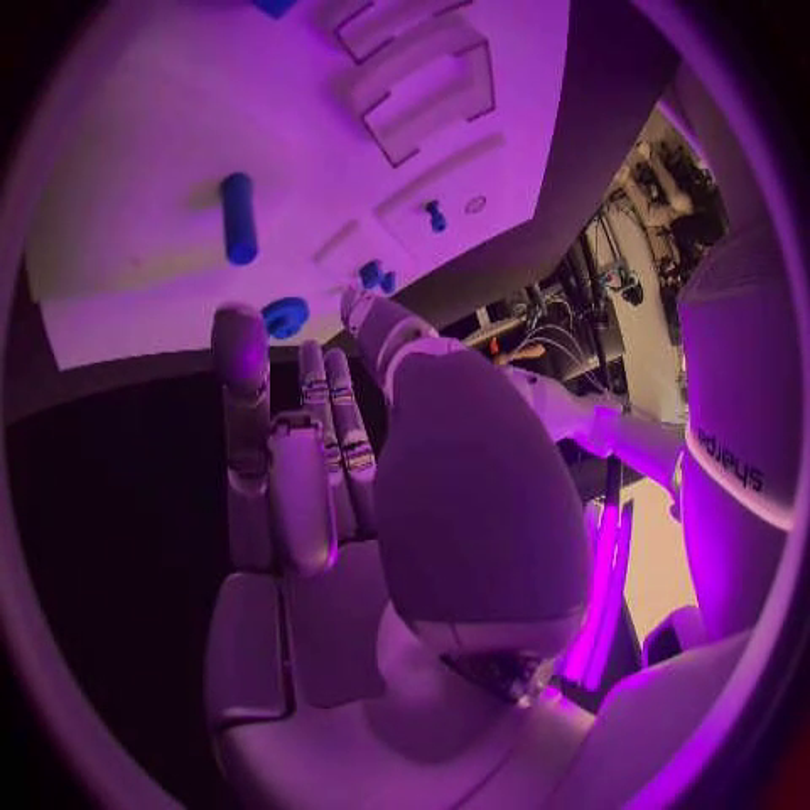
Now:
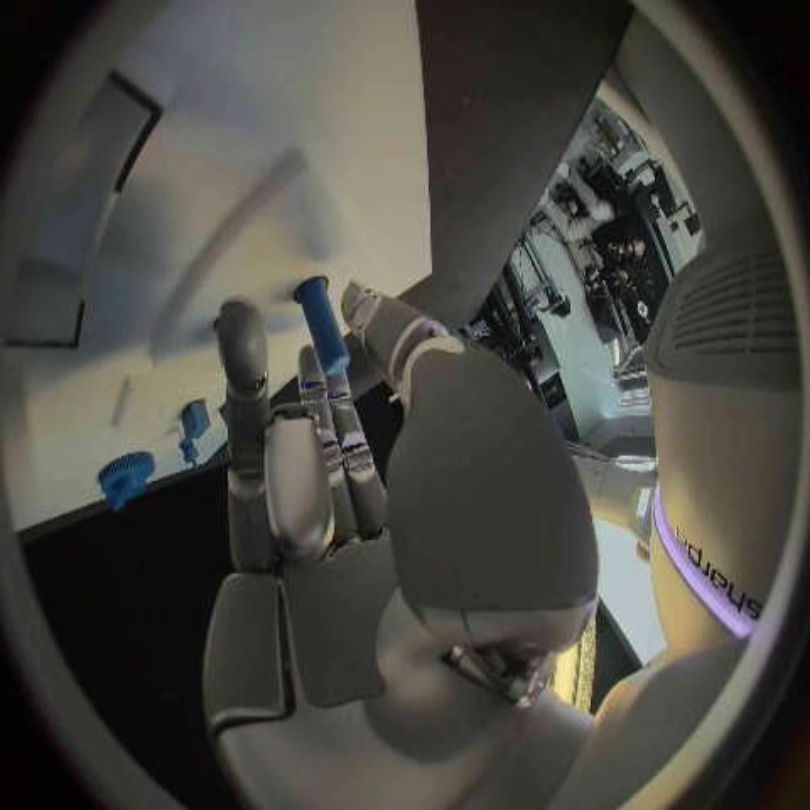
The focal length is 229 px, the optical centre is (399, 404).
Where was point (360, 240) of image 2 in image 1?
[506, 184]
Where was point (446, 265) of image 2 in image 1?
[542, 216]
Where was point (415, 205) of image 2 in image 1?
[537, 171]
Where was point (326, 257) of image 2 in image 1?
[489, 188]
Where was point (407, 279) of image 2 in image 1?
[518, 218]
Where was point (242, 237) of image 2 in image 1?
[468, 162]
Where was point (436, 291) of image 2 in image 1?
[531, 235]
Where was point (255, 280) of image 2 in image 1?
[459, 187]
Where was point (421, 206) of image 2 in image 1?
[539, 172]
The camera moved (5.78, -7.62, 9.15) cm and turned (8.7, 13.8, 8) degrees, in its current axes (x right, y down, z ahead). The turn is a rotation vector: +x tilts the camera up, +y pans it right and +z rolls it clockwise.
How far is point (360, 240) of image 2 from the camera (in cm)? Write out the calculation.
In image 1: (506, 184)
Lens distortion: too large to triangulate
Estimated depth ~ 11.7 cm
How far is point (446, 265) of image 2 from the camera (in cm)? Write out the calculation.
In image 1: (542, 216)
Lens distortion: too large to triangulate
Estimated depth ~ 22.4 cm
